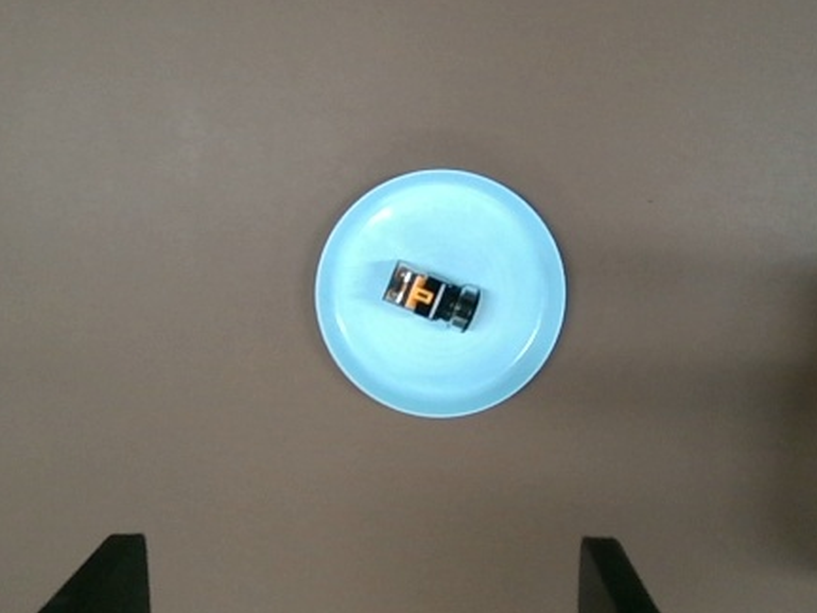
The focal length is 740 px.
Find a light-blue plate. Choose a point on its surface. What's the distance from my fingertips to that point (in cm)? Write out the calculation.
Where the fingertips would meet: pixel (364, 576), depth ≈ 16.4 cm
Light-blue plate: pixel (462, 226), depth ≈ 54.9 cm
Ahead = object depth - fingertip depth = 54.9 - 16.4 = 38.5 cm
Right of the fingertips ≈ 4.9 cm
Down from the fingertips ≈ -11.7 cm
Total distance = sqrt(ahead^2 + right^2 + down^2) = sqrt(38.5^2 + 4.9^2 + (-11.7)^2) = 40.5 cm
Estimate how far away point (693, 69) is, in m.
0.536
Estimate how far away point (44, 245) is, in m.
0.574
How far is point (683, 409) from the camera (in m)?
0.568
